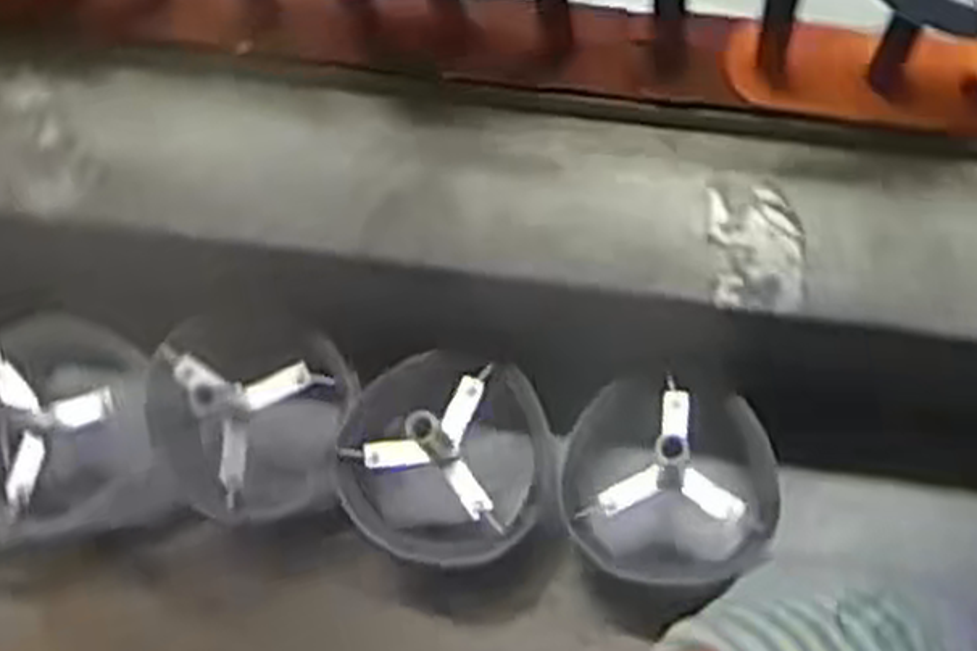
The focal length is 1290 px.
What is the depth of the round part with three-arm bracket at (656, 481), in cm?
70.4
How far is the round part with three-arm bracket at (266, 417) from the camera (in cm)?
70.2
